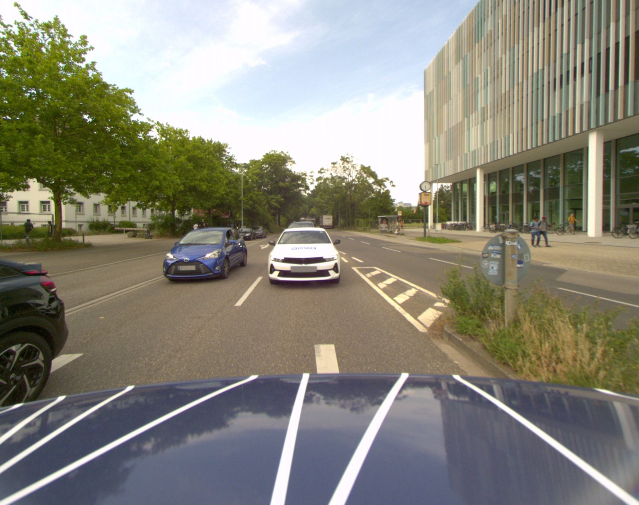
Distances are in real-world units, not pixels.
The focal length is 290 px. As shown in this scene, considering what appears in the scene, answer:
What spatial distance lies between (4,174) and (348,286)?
49.8 ft

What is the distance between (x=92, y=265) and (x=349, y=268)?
10191 millimetres

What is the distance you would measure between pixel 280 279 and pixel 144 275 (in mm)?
5854

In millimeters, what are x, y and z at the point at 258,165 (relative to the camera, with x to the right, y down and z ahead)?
(-11266, -15742, 51202)

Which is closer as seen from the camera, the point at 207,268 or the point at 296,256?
the point at 296,256

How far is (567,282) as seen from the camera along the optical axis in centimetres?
856

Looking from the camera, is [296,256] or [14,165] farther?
[14,165]

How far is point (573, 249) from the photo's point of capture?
53.2ft

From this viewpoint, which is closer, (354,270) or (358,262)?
(354,270)

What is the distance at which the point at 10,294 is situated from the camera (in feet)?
8.35

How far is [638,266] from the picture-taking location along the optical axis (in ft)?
36.1

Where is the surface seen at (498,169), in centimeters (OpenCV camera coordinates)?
(2320, -1095, 3858)

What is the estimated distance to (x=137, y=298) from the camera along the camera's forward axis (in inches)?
274

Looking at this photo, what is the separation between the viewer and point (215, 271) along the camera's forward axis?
7.80 meters

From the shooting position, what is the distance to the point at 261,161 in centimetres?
5214

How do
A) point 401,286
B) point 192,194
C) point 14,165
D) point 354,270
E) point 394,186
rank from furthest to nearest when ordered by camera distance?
point 394,186 → point 192,194 → point 14,165 → point 354,270 → point 401,286

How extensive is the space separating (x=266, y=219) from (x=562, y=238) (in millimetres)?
33651

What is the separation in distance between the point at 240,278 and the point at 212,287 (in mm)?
1281

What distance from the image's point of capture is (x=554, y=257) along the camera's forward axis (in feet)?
45.5

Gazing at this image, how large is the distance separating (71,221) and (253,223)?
2151cm

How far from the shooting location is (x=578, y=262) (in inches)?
487

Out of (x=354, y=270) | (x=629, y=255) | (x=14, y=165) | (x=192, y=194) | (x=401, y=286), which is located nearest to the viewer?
(x=401, y=286)

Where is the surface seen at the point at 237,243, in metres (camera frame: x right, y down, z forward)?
(-2.91, -0.34, 10.05)
